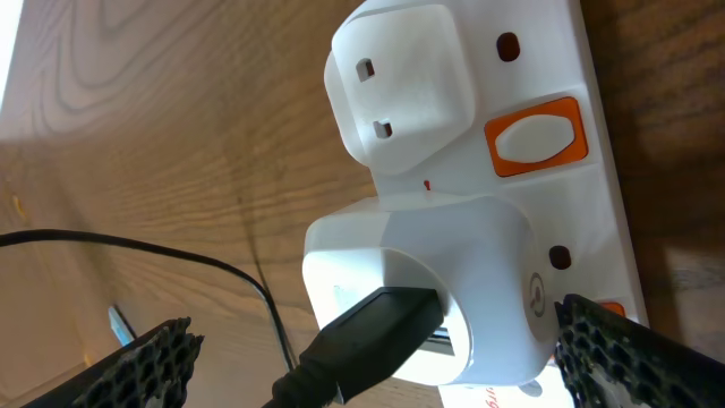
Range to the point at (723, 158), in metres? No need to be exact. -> That's 0.09 metres.
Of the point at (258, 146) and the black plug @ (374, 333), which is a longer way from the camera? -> The farther one is the point at (258, 146).
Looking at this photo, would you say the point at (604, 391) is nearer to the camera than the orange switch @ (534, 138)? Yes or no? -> Yes
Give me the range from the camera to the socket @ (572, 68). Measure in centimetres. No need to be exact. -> That's 8 centimetres.
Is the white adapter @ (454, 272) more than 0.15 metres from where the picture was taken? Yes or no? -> No
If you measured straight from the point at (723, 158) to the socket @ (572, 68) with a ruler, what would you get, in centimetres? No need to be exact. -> It's about 4 centimetres.
